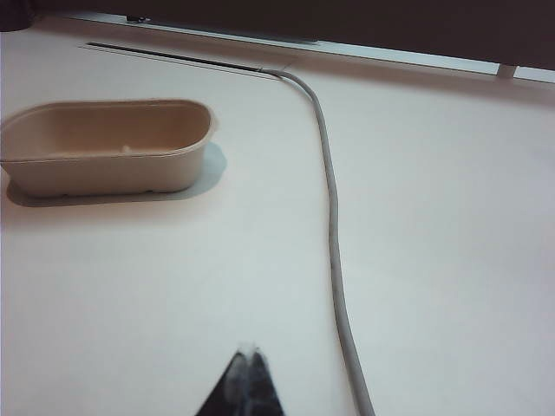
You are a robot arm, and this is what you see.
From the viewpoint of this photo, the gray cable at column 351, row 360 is 229 mm away.
